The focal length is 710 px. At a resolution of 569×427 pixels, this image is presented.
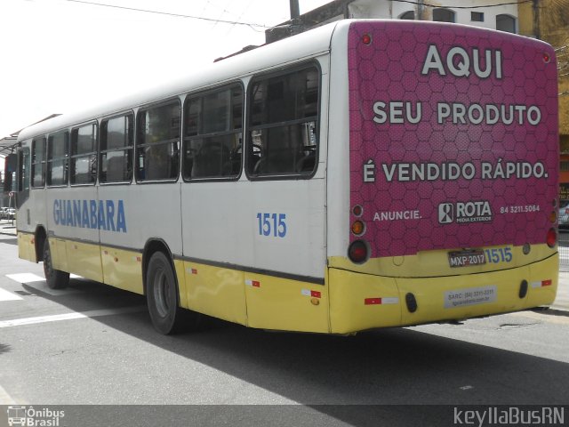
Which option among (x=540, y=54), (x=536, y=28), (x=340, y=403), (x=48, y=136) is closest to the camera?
(x=340, y=403)

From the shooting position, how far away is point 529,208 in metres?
6.55

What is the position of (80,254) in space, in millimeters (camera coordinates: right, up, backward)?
(-3253, -659, -11344)

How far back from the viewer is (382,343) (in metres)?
7.71

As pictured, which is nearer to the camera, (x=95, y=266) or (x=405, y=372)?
(x=405, y=372)

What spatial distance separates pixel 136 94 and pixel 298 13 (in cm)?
1008

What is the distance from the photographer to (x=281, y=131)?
6.37 metres

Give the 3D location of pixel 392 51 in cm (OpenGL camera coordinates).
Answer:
(89, 133, -585)

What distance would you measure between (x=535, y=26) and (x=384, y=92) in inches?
1077

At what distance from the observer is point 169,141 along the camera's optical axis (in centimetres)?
846

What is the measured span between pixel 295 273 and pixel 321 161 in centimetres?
100

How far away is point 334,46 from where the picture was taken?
5.78 m

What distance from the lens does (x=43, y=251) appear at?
13.5 metres

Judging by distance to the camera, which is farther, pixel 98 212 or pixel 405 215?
pixel 98 212

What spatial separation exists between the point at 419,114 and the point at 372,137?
52cm

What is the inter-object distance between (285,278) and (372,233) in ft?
3.20

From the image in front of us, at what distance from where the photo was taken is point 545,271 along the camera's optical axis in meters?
6.64

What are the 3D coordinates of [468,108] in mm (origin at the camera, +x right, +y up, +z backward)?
(1594, 907, -6176)

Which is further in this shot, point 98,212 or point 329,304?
point 98,212

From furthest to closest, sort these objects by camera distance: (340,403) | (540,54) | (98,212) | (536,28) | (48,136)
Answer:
(536,28) → (48,136) → (98,212) → (540,54) → (340,403)

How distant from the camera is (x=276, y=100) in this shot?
21.1 feet

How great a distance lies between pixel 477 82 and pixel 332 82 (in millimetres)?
1393

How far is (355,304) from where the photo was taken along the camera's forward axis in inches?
220
